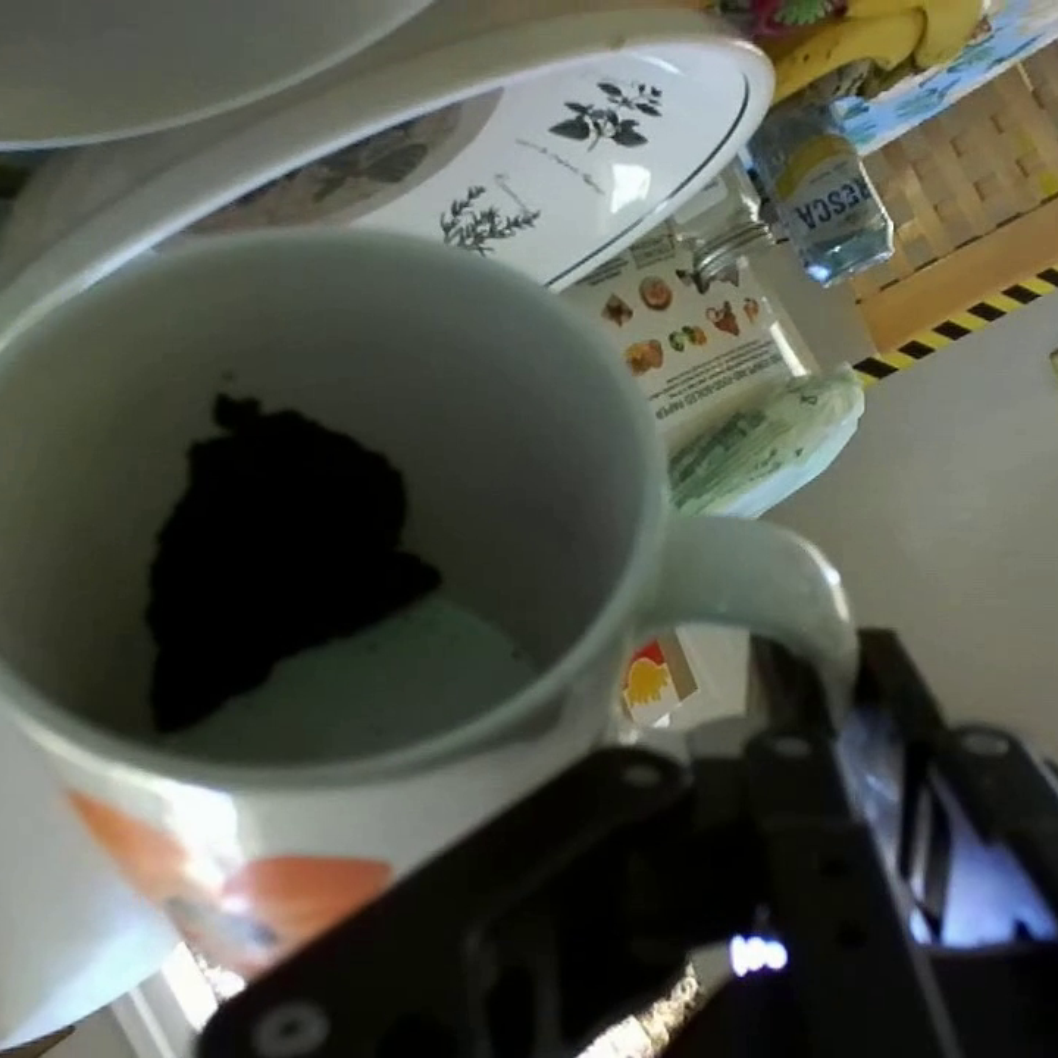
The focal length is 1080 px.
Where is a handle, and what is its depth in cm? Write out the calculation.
Pixel: (745, 575)
Edges: (664, 555), (857, 645)
Apparent span = √((857 - 664)² + (645 - 555)²) = 213 px
Actual span ≈ 3.0 cm
Depth = focal length · actual span / apparent span = 1080 · 3.0 / 213 = 15.2 cm
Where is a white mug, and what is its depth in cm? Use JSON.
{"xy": [379, 332], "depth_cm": 17.1}
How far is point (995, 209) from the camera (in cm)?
112.5
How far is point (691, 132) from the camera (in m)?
0.413
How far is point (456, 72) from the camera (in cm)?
25.1
